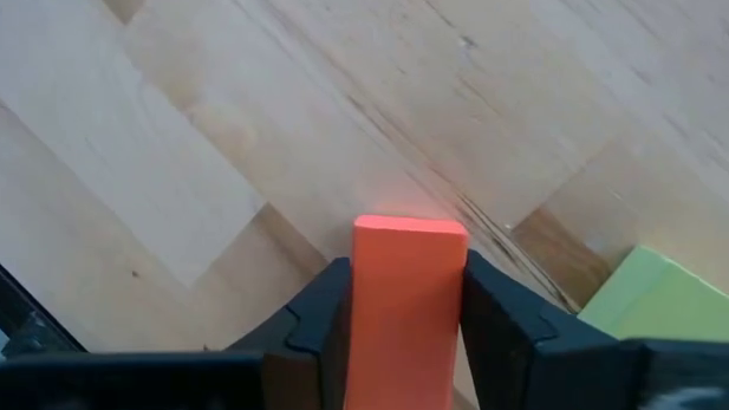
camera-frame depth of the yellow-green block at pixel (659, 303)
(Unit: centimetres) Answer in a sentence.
In this image, the depth of the yellow-green block at pixel (659, 303) is roughly 8.7 centimetres.
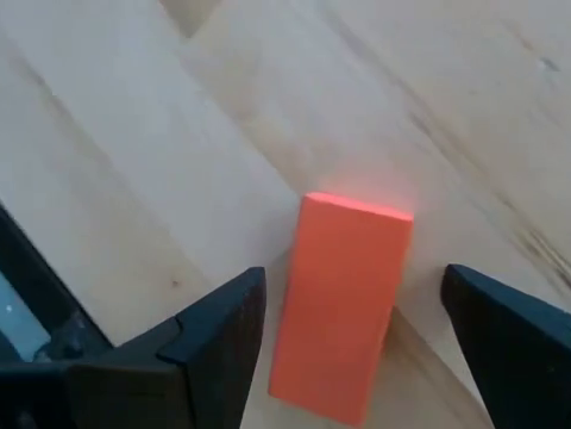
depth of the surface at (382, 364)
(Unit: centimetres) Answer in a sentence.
In this image, the depth of the surface at (382, 364) is roughly 10.5 centimetres.
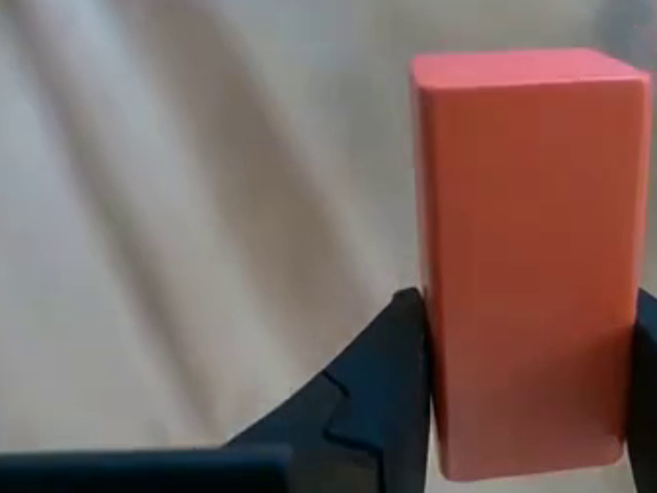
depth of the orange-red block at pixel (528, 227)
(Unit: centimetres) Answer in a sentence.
In this image, the depth of the orange-red block at pixel (528, 227) is roughly 7.9 centimetres.
